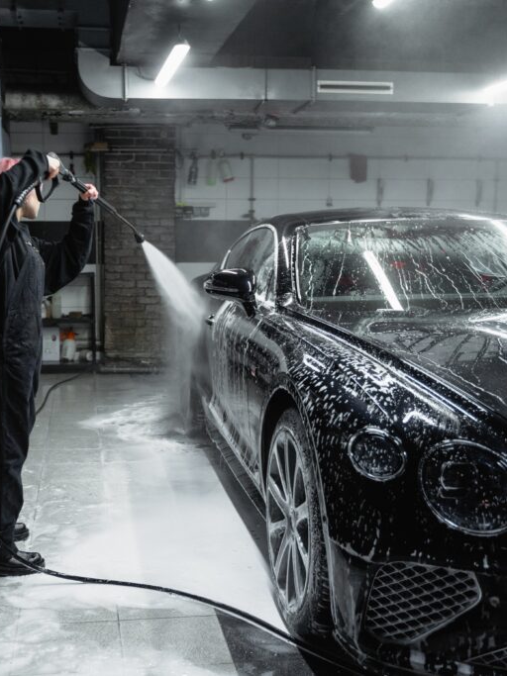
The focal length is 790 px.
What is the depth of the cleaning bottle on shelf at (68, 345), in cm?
889.8
